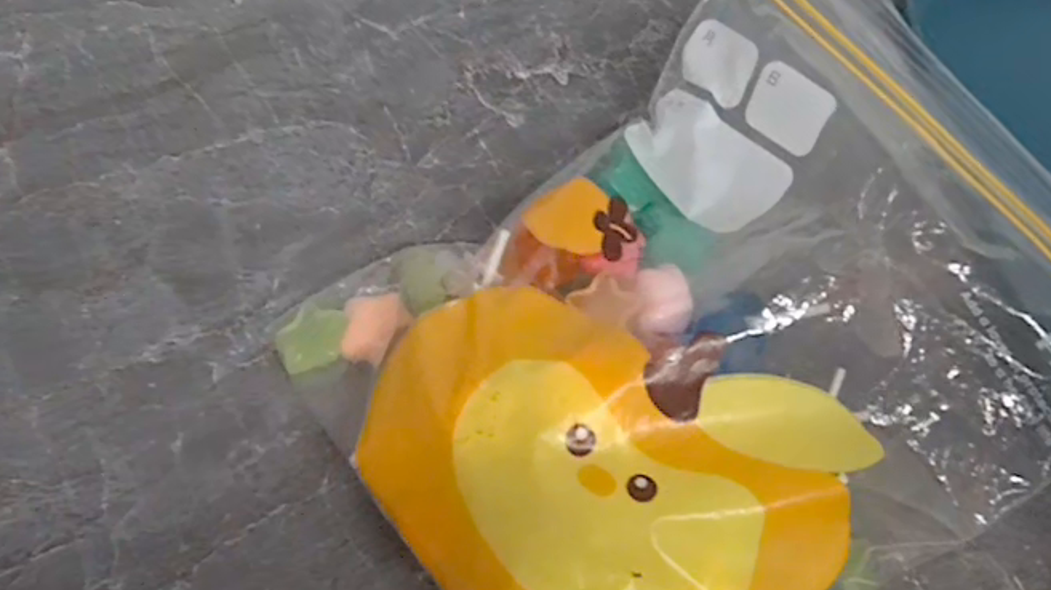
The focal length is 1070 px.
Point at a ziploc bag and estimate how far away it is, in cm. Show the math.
Location: (807, 325)
Endpoints: (573, 167), (907, 571)
Size in the image = sqrt((907 - 573)**2 + (571 - 167)**2) = 524 px
Actual size ~ 14.3 cm
Depth = focal length * actual size / size in the image = 1070 * 14.3 / 524 = 29.2 cm
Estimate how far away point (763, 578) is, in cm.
26.6
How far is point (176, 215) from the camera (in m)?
0.321
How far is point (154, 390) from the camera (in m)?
0.296
